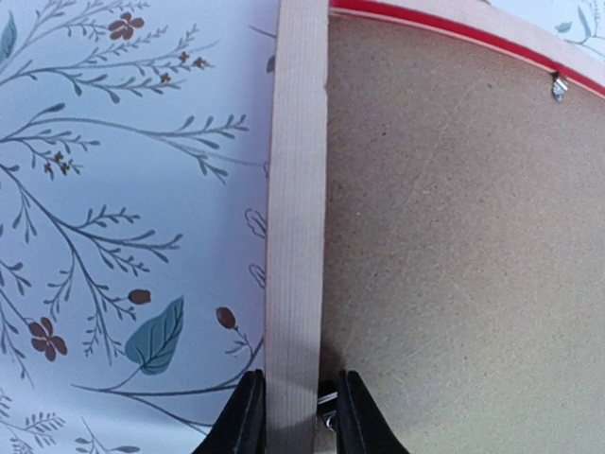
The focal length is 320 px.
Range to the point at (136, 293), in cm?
About 9.9 centimeters
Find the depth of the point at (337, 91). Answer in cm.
About 10.4 centimeters
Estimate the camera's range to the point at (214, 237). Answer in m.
About 0.102 meters
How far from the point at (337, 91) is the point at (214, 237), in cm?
About 6.4 centimeters
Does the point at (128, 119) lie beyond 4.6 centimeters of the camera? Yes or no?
Yes
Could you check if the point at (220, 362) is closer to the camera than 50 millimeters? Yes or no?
No
